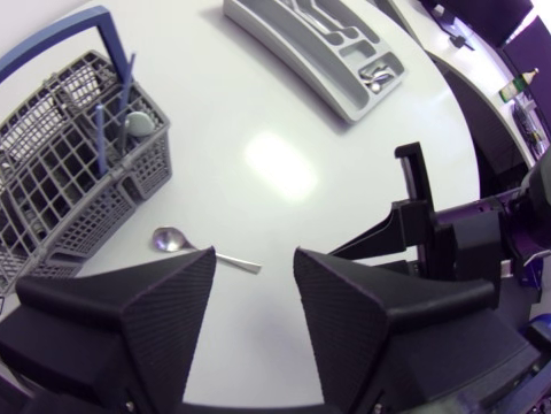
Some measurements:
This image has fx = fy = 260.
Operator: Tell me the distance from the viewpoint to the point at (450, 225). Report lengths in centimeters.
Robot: about 14.7 cm
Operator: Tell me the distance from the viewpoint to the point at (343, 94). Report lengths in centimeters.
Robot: about 42.7 cm
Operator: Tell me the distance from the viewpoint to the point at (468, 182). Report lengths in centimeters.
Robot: about 50.5 cm
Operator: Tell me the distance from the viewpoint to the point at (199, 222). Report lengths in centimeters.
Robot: about 30.2 cm
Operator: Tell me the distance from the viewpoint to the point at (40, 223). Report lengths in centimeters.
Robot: about 14.5 cm
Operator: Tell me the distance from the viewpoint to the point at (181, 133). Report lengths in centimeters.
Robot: about 32.1 cm
